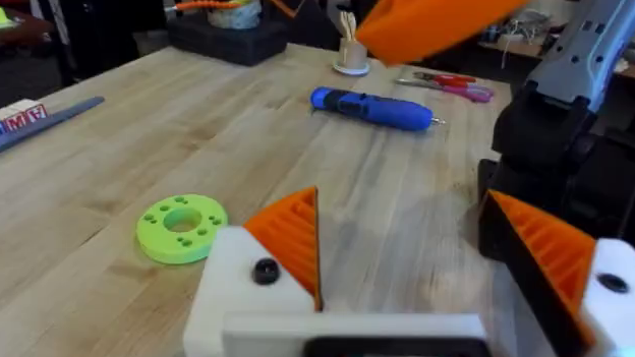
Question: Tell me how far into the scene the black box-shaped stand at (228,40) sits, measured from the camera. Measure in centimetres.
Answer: Depth: 77.8 cm.

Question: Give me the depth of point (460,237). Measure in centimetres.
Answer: That's 42.1 cm.

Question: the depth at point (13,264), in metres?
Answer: Its depth is about 0.336 m.

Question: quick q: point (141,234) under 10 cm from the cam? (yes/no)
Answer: no

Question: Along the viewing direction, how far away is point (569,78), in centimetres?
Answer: 35.7 cm from the camera.

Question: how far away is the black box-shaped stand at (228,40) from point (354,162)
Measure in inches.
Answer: Best guess: 17.2 in.

